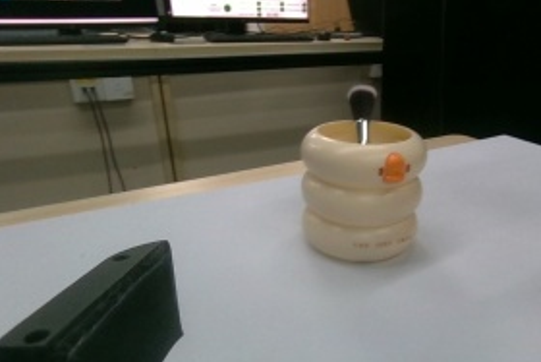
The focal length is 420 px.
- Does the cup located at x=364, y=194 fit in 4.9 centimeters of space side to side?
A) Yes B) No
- B) No
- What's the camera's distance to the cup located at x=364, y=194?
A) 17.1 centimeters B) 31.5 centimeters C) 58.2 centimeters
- B) 31.5 centimeters
